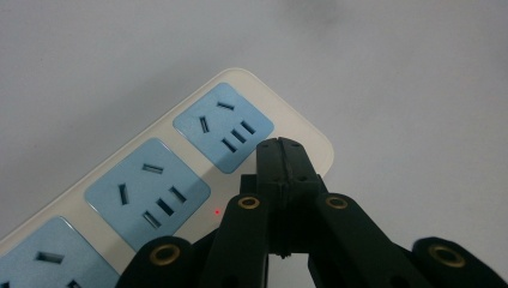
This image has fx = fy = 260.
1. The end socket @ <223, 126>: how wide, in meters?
0.034 m
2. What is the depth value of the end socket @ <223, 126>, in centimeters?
11.5 cm
